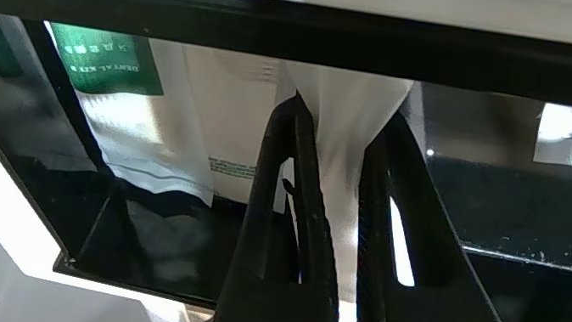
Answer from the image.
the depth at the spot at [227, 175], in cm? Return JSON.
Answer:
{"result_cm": 19.3}
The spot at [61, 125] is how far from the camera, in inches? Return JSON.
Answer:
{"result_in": 7.1}
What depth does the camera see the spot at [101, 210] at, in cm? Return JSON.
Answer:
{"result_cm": 21.5}
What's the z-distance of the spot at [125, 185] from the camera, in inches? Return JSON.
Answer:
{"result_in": 8.6}
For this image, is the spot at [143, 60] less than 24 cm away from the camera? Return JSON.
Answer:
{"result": true}
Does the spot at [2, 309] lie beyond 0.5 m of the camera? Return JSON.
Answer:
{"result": true}
